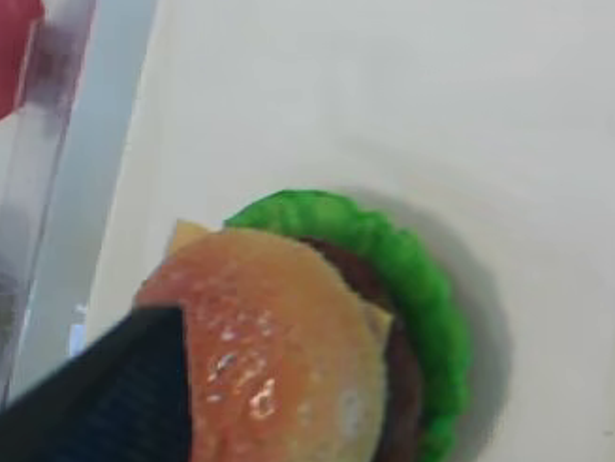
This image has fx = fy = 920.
what is distance of the spot at (x=516, y=263) to the camera
A) 659 mm
B) 300 mm
Answer: B) 300 mm
i need the depth for the spot at (x=68, y=378)
A) 101 mm
B) 203 mm
Answer: A) 101 mm
Let me know the depth of the spot at (x=145, y=87).
A) 795 mm
B) 391 mm
C) 95 mm
D) 193 mm
Answer: B) 391 mm
